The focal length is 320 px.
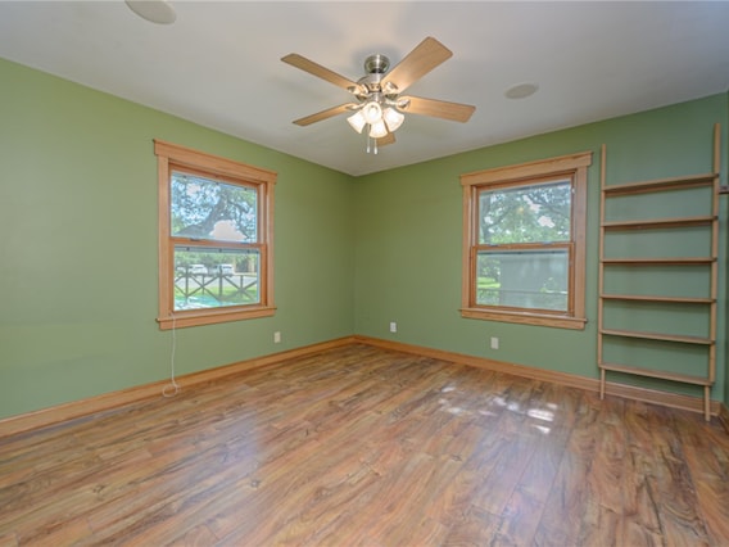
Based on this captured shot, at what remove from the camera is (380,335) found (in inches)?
184

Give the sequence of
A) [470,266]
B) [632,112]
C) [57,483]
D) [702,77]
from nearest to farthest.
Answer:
[57,483]
[702,77]
[632,112]
[470,266]

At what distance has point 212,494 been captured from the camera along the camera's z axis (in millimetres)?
1625

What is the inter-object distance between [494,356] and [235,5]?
379 cm

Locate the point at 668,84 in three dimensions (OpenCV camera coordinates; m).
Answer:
(2.31, -1.44, 2.46)

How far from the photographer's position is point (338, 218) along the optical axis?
15.4 feet

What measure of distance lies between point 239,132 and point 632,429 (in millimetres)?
4319

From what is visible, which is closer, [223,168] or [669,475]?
[669,475]

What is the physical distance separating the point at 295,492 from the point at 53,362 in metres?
2.15

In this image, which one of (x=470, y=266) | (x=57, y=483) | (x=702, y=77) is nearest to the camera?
(x=57, y=483)

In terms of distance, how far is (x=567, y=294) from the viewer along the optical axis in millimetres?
3318

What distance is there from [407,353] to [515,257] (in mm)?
1822

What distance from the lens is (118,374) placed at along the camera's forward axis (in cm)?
265

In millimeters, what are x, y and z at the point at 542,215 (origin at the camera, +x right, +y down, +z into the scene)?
(1923, -632, 3475)

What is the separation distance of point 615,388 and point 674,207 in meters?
1.68

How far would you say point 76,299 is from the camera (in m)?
2.45

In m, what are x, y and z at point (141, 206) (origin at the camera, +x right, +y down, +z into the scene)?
(-1.99, -0.60, 2.79)

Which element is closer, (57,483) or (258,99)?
(57,483)

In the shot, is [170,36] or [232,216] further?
[232,216]

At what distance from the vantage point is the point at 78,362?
2.45m

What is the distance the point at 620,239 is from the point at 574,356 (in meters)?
1.19

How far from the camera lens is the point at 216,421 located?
2.38m

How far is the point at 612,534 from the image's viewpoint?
1.42 metres
